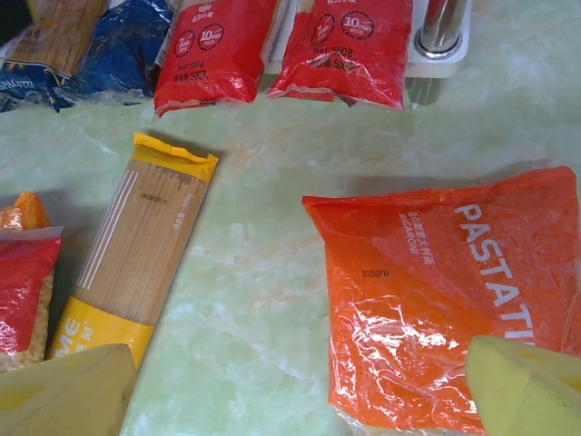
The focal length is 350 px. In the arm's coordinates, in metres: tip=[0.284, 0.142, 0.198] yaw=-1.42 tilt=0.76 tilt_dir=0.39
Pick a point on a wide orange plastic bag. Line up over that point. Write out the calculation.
Wide orange plastic bag: pixel (434, 268)
Going straight down, the gripper lands at: (347, 339)
Error right in the image: about 0.055 m
Error up in the image: about 0.039 m
Image right, in the arm's axes = (cos(yaw), sin(yaw)) = (cos(-1.42), sin(-1.42)) = (0.150, -0.989)
Image up, in the arm's axes = (-sin(yaw), cos(yaw)) = (0.989, 0.150)
Move = error right * image right + error up * image up = 0.055 * (0.150, -0.989) + 0.039 * (0.989, 0.150) = (0.047, -0.049) m
New position = tip + move = (0.284, 0.142) + (0.047, -0.049) = (0.331, 0.093) m
Distance to move = sqrt(0.047^2 + (-0.049)^2) = 0.068 m
Lined up before moving (within 0.02 m)? 0.068 >= 0.02, so no
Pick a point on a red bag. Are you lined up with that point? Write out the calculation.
Red bag: pixel (346, 54)
Going straight down, the gripper lands at: (347, 339)
Error right in the image: about 0.015 m
Error up in the image: about 0.164 m
Image right, in the arm's axes = (cos(yaw), sin(yaw)) = (cos(-1.42), sin(-1.42)) = (0.150, -0.989)
Image up, in the arm's axes = (-sin(yaw), cos(yaw)) = (0.989, 0.150)
Move = error right * image right + error up * image up = 0.015 * (0.150, -0.989) + 0.164 * (0.989, 0.150) = (0.164, 0.010) m
New position = tip + move = (0.284, 0.142) + (0.164, 0.010) = (0.448, 0.152) m
Distance to move = sqrt(0.164^2 + 0.010^2) = 0.164 m
Lined up (within 0.02 m)? 0.164 >= 0.02, so no
